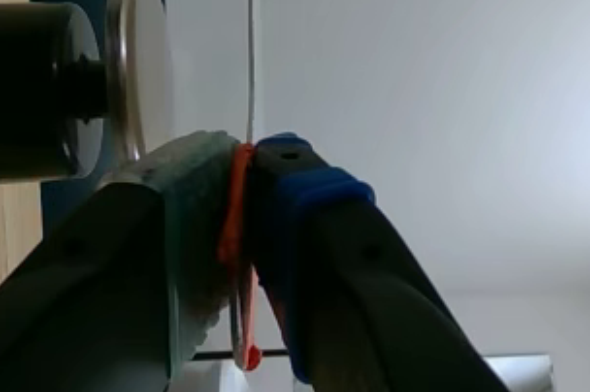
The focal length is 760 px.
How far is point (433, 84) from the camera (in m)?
1.638
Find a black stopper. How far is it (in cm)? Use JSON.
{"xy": [14, 76], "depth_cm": 14.1}
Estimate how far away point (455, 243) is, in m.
2.314
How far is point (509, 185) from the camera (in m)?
2.019
